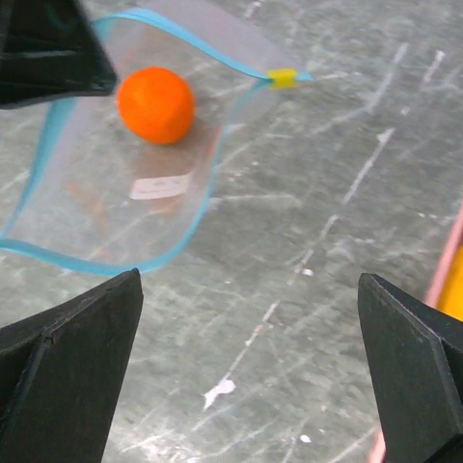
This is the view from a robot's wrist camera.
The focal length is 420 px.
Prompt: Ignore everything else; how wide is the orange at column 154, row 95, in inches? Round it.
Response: 3 in

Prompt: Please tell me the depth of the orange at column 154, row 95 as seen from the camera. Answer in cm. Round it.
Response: 40 cm

